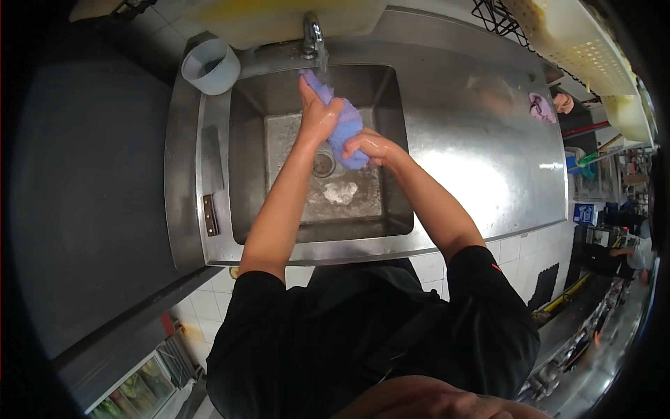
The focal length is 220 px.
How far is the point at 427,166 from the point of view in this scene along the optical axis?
0.564m

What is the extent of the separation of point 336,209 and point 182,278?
65.0 centimetres

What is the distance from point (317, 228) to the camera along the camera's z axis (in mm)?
922

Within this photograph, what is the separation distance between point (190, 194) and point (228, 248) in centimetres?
19.5

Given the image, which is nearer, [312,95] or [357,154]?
[312,95]

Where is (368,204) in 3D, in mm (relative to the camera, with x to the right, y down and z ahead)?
(129, 10, 906)

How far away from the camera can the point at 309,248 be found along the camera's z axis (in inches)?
28.78

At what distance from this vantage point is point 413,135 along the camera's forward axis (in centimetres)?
55.8

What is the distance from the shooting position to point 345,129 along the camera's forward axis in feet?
1.202

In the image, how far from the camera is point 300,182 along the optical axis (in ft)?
1.191

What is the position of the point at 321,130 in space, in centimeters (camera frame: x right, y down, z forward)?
(-2.9, -12.2, 35.1)

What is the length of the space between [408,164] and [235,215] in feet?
1.602

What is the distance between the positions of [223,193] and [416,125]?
0.587 m

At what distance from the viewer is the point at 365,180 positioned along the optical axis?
2.987ft

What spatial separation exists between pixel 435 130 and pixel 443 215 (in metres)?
0.330

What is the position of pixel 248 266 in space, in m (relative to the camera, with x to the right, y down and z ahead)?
(-0.152, 0.109, 0.331)

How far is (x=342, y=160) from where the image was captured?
1.321ft

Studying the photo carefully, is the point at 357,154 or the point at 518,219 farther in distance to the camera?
the point at 518,219

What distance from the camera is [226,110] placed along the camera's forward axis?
54.2 cm

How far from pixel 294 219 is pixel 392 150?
223mm

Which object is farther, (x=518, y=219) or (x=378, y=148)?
(x=518, y=219)
